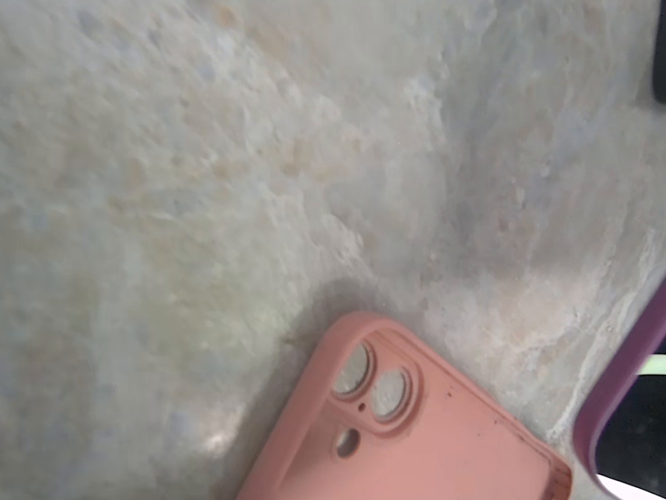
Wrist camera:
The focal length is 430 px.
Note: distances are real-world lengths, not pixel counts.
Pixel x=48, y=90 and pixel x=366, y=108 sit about 0.067 meters from each other.
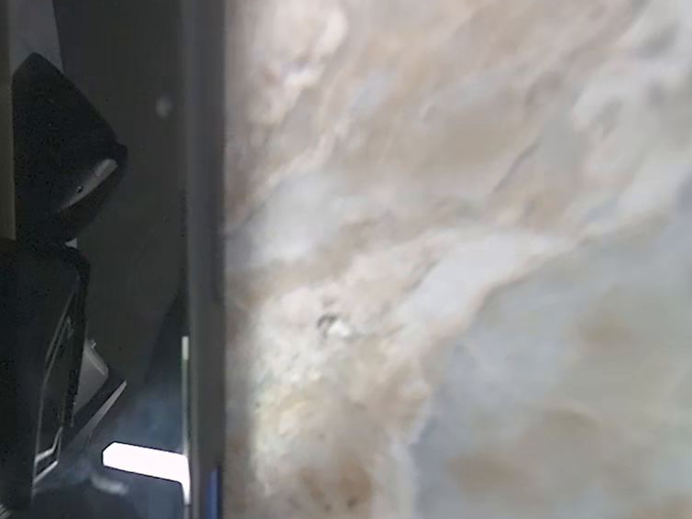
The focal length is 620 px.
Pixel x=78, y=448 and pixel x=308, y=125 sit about 0.055 meters from each other.
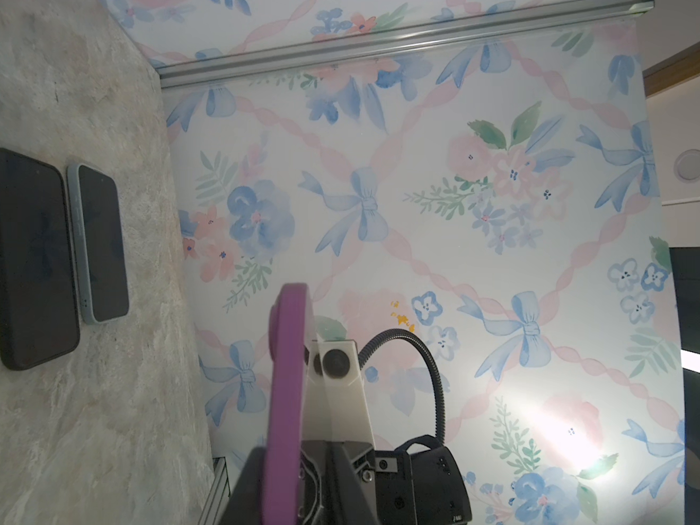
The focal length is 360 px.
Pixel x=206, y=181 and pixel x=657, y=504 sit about 1.107 meters from each other.
